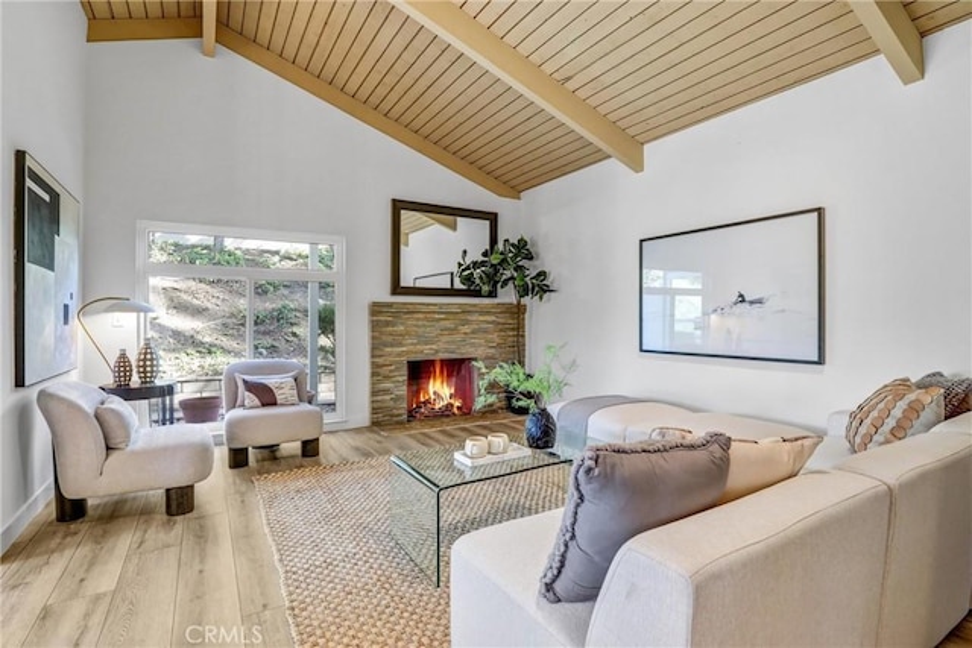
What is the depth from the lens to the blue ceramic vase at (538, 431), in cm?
313.1
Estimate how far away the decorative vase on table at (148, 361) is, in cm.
396.9
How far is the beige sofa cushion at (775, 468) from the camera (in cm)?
143.5
